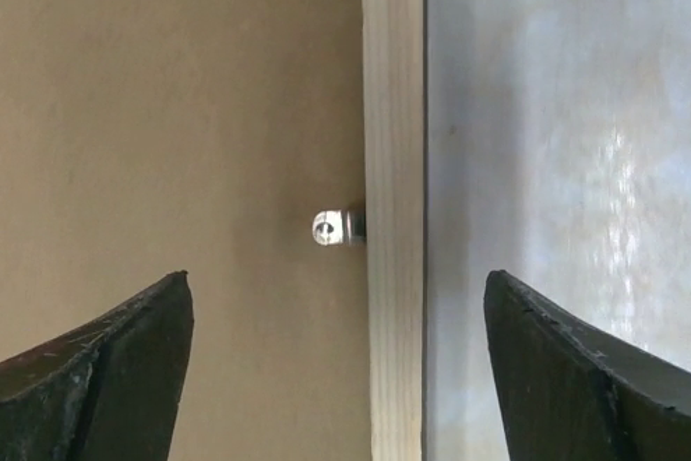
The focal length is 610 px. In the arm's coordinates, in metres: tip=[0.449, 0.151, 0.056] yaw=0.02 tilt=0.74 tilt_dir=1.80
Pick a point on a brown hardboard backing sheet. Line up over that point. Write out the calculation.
Brown hardboard backing sheet: pixel (64, 84)
Spot straight below the gripper: (360, 254)
Offset right in the image ≈ -0.093 m
Offset up in the image ≈ 0.049 m
Image right, in the arm's axes = (cos(yaw), sin(yaw)) = (cos(0.02), sin(0.02)) = (1.000, 0.020)
Image up, in the arm's axes = (-sin(yaw), cos(yaw)) = (-0.020, 1.000)
Move = offset right · image right + offset up · image up = -0.093 · (1.000, 0.020) + 0.049 · (-0.020, 1.000) = (-0.094, 0.047) m
Target = tip + move = (0.449, 0.151) + (-0.094, 0.047) = (0.355, 0.198) m
Length of the move = √((-0.094)² + 0.047²) = 0.105 m
Lined up before moving (within 0.02 m)? 0.105 ≥ 0.02, so no
